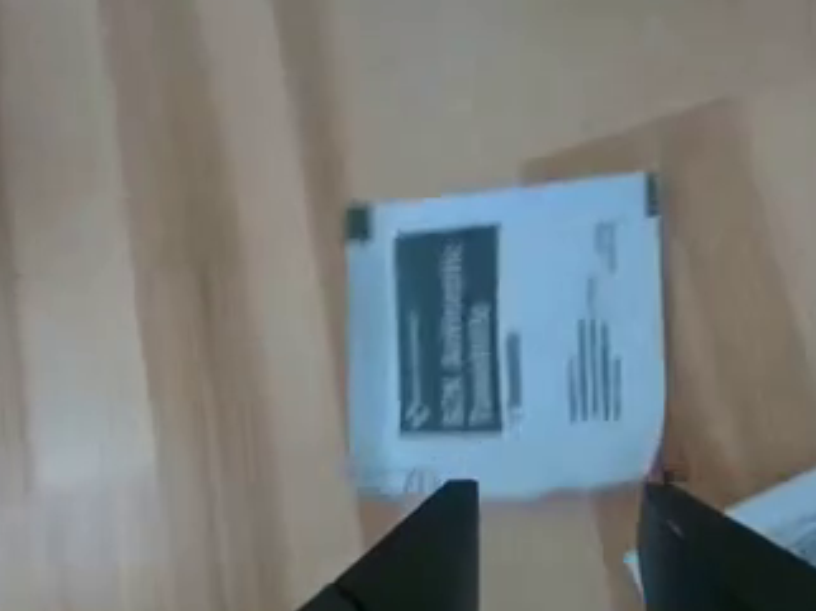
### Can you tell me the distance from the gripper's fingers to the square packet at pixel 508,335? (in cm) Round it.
Roughly 4 centimetres.

